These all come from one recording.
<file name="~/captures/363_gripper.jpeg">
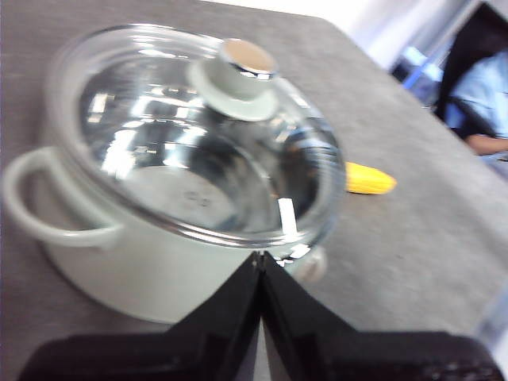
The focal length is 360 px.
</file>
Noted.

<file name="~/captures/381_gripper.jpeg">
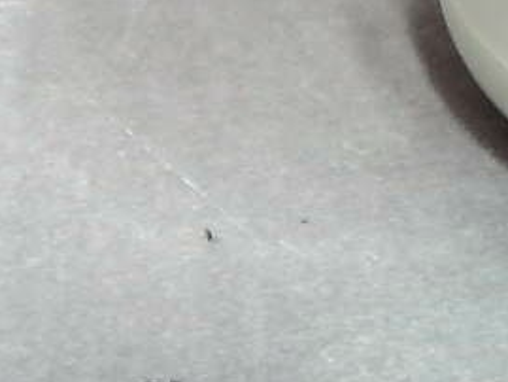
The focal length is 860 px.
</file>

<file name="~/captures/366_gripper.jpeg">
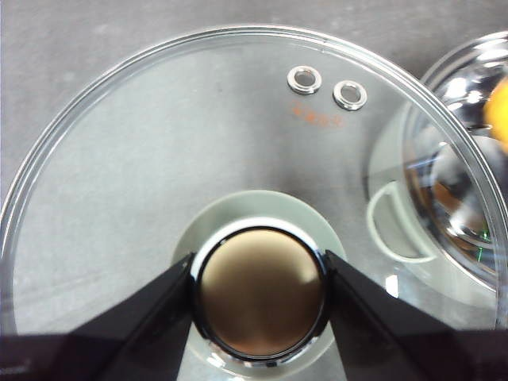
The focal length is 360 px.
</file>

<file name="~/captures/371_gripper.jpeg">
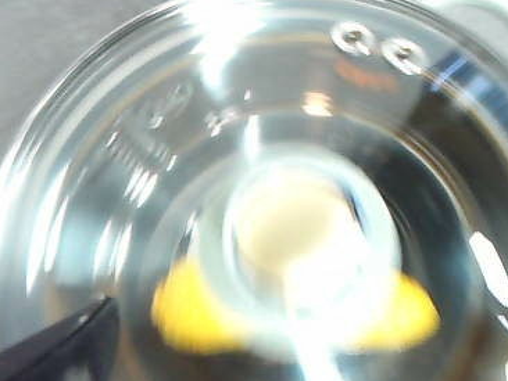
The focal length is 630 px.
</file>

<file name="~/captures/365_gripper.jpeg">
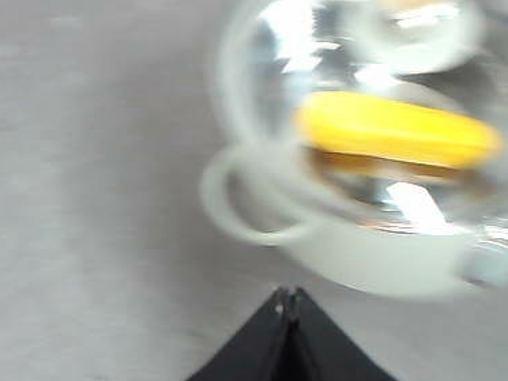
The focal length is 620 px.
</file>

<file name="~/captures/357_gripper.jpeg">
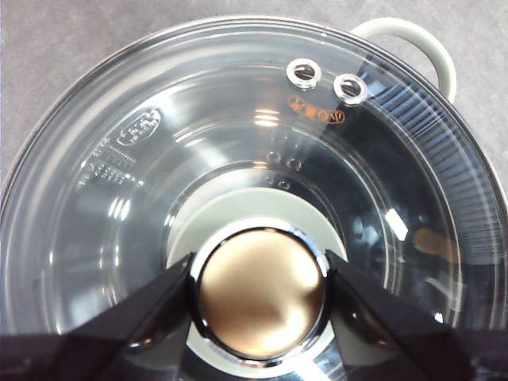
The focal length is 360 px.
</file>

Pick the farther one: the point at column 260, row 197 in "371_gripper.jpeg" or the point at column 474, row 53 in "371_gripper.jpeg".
the point at column 474, row 53 in "371_gripper.jpeg"
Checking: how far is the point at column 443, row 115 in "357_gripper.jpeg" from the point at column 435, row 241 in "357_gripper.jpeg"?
about 0.066 m
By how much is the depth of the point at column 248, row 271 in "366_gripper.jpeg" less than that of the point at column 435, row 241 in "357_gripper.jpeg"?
0.085 m
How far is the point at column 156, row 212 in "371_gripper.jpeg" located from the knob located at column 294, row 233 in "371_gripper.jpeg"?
about 0.139 m
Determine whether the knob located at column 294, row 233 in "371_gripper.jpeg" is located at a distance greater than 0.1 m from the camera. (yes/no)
yes
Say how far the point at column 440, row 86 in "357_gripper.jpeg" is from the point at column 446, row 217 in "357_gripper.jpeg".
about 0.078 m
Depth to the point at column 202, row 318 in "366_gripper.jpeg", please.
about 0.106 m
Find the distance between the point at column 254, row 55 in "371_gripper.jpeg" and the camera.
about 0.285 m
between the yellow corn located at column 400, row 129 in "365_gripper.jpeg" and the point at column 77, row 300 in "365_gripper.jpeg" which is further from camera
the point at column 77, row 300 in "365_gripper.jpeg"
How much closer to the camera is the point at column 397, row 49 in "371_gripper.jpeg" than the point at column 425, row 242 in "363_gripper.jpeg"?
0.278 m
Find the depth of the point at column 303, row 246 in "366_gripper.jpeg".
about 0.108 m
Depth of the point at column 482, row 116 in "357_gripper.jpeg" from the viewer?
about 0.325 m
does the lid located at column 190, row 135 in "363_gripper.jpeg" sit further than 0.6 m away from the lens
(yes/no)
no
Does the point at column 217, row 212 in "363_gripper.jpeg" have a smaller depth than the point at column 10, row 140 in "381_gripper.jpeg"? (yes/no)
no
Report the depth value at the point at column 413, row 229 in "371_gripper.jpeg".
about 0.350 m
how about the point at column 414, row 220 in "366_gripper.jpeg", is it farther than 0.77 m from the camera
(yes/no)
no
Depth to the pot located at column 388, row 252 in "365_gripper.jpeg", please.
about 0.359 m
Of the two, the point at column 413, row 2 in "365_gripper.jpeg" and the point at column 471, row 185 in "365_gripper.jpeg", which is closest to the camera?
the point at column 413, row 2 in "365_gripper.jpeg"
